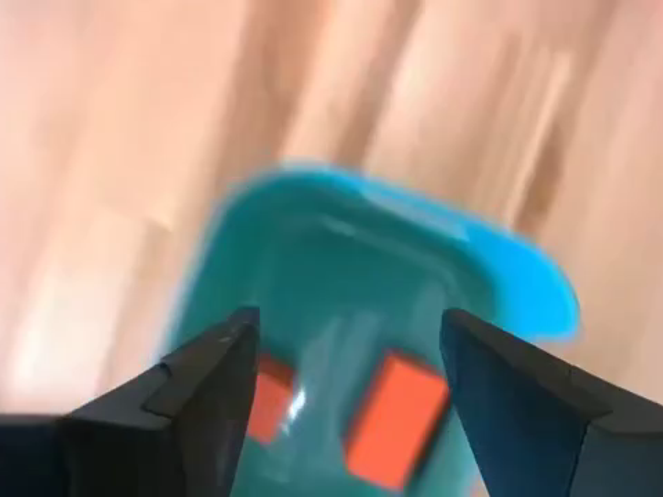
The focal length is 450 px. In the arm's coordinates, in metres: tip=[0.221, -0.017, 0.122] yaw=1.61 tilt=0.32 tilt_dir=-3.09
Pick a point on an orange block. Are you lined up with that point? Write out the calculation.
Orange block: pixel (274, 394)
Going straight down, the gripper lands at: (339, 280)
Error right in the image ≈ -0.033 m
Error up in the image ≈ -0.053 m
Image right, in the arm's axes = (cos(yaw), sin(yaw)) = (cos(1.61), sin(1.61)) = (-0.039, 0.999)
Image up, in the arm's axes = (-sin(yaw), cos(yaw)) = (-0.999, -0.039)
Move = error right · image right + error up · image up = -0.033 · (-0.039, 0.999) + (-0.053) · (-0.999, -0.039) = (0.054, -0.031) m
Target = tip + move = (0.221, -0.017) + (0.054, -0.031) = (0.275, -0.048) m
Distance to move = √(0.054² + (-0.031)²) = 0.062 m
Lined up (within 0.02 m)? 0.062 ≥ 0.02, so no
